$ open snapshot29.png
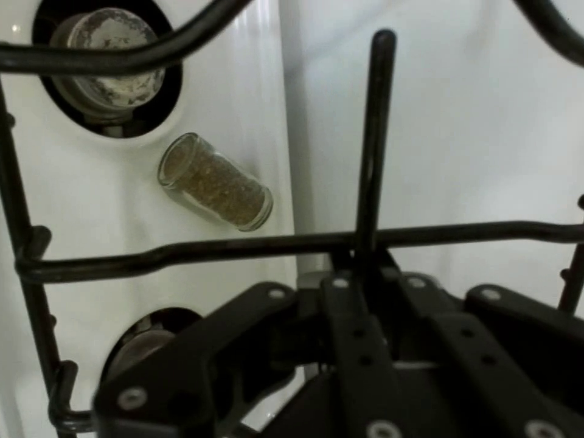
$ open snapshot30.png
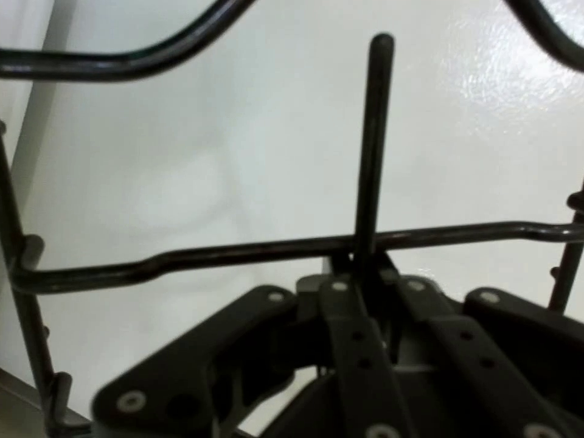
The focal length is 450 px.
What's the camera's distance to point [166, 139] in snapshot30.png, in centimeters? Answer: approx. 40 centimetres
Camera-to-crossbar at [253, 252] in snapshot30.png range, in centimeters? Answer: approx. 14 centimetres
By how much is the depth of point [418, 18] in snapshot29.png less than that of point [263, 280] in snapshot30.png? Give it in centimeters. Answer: 9 centimetres
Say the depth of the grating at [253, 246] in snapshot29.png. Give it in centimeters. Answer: approx. 15 centimetres
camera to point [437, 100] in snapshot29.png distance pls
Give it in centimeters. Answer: approx. 33 centimetres
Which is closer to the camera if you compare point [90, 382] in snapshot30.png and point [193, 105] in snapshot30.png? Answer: point [193, 105] in snapshot30.png
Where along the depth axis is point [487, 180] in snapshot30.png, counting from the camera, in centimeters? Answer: approx. 38 centimetres
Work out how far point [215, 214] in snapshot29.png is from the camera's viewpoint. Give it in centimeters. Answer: approx. 34 centimetres
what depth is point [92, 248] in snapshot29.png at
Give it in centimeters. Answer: approx. 29 centimetres
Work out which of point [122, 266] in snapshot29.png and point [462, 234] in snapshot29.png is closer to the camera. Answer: point [122, 266] in snapshot29.png
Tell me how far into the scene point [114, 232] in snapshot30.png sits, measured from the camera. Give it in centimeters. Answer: approx. 43 centimetres
